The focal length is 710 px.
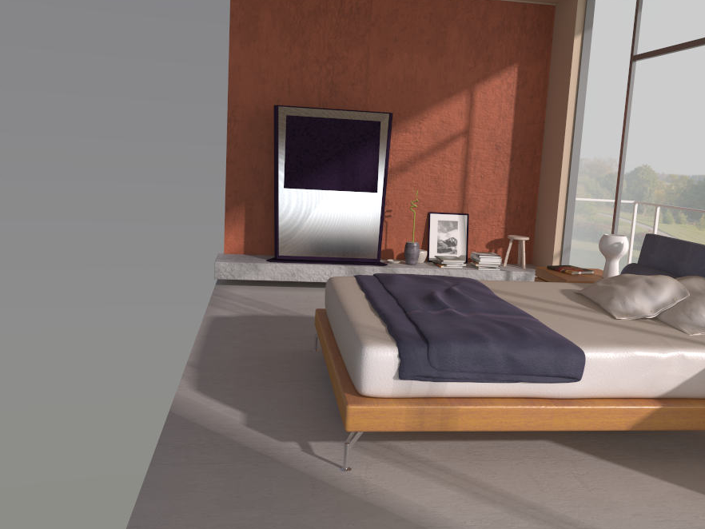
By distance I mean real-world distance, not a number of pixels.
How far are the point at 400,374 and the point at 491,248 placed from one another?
5.09 metres

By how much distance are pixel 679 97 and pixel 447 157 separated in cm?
1734

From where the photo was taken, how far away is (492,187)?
793 cm

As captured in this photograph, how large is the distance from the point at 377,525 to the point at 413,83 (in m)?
5.76

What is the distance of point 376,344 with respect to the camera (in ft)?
10.6

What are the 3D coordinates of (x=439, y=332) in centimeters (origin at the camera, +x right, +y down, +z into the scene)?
(41, 32, 336)

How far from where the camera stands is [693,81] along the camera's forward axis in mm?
21683

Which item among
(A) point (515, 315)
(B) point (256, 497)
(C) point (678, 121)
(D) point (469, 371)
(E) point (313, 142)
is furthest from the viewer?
(C) point (678, 121)

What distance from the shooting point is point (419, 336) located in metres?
3.34

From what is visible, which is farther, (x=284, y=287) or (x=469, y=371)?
(x=284, y=287)

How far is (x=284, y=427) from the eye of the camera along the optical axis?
12.0ft

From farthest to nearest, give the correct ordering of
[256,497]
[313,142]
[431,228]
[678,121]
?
[678,121]
[431,228]
[313,142]
[256,497]

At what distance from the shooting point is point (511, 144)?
310 inches

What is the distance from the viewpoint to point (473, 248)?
802 centimetres

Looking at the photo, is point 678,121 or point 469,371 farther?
point 678,121

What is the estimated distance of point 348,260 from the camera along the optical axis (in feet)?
24.2

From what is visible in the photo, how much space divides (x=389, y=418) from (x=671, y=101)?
72.5 feet

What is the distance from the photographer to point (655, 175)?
74.0ft

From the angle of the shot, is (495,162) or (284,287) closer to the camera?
(284,287)

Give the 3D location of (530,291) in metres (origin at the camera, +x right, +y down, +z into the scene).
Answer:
(1.19, 0.18, 4.72)

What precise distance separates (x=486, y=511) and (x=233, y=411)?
5.06 feet

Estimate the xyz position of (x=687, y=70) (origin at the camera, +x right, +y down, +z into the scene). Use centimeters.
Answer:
(1043, -603, 2175)

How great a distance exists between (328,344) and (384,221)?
387 centimetres
